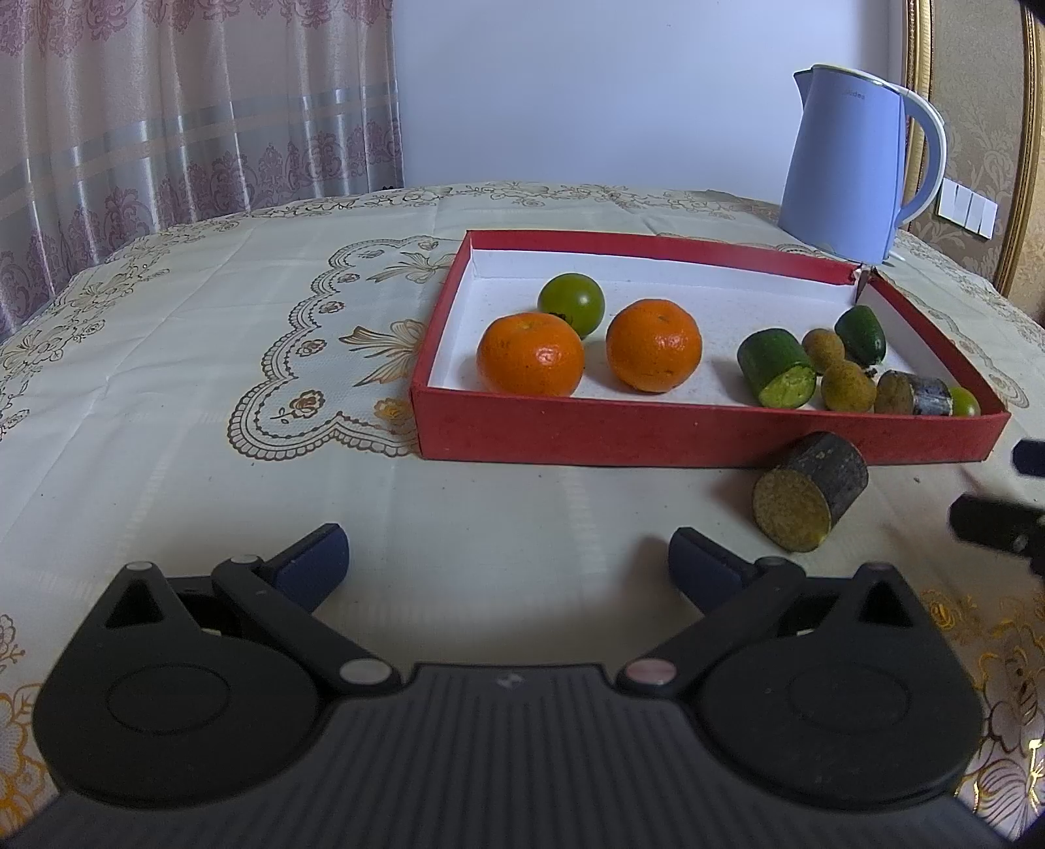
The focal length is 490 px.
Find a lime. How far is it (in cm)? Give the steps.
Location: (571, 296)
Edges: (548, 282), (602, 319)
Apparent size = √((602 - 548)² + (319 - 282)²) = 65 px
True size ≈ 3.3 cm
Depth = focal length × true size / apparent size = 490 × 3.3 / 65 = 24.9 cm
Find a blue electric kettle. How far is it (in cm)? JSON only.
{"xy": [843, 192], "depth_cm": 40.8}
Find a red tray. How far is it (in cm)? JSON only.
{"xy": [462, 422], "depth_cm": 17.1}
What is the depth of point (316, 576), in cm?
11.6
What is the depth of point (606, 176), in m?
1.06
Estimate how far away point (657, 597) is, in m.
0.14
